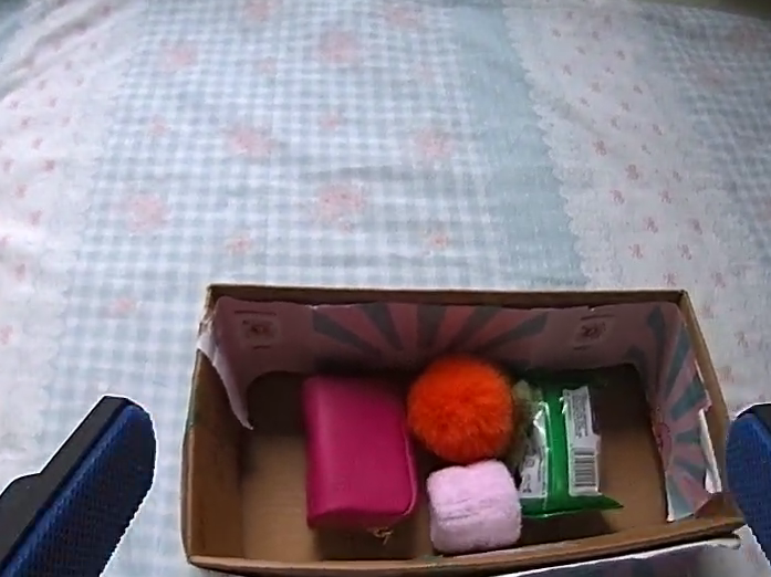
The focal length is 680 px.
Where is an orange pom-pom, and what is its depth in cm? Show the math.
Position in the image: (457, 406)
Edges: (407, 409), (513, 409)
Size in the image = 513 - 407 = 106 px
True size ~ 6.6 cm
Depth = focal length * true size / size in the image = 680 * 6.6 / 106 = 42.3 cm
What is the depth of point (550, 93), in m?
0.701
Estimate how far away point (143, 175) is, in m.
0.575
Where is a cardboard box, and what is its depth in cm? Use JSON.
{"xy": [660, 406], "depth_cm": 46.0}
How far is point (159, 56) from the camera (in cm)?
67.7
